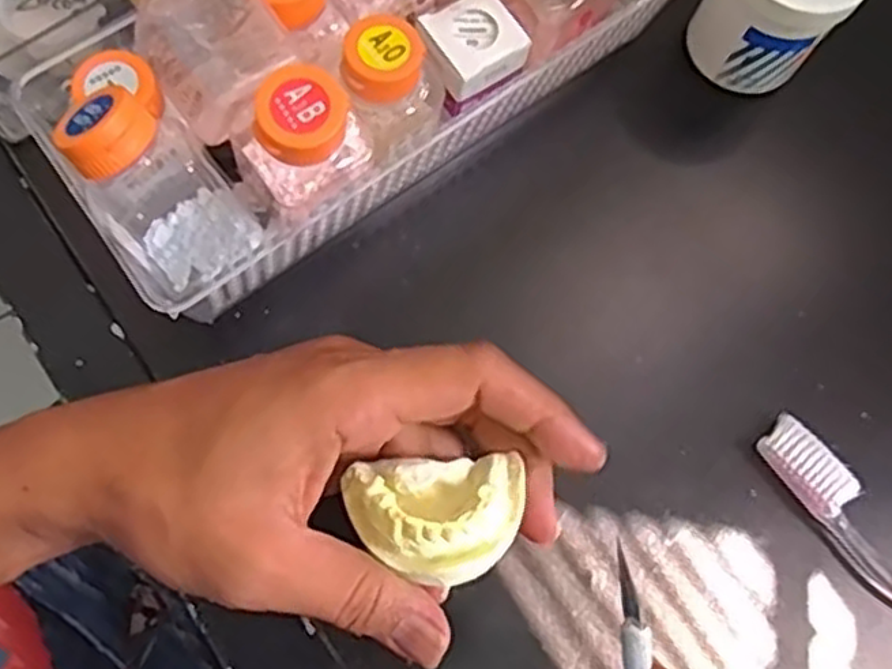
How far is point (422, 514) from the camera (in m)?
0.263
